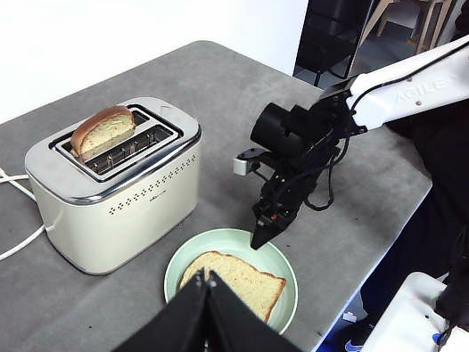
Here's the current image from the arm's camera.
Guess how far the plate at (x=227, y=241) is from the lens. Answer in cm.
67.9 cm

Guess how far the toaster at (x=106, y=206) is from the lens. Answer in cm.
52.1 cm

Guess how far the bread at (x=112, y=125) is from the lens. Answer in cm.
56.2 cm

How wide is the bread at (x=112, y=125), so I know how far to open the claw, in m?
0.046 m

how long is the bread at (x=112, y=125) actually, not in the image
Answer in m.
0.095 m

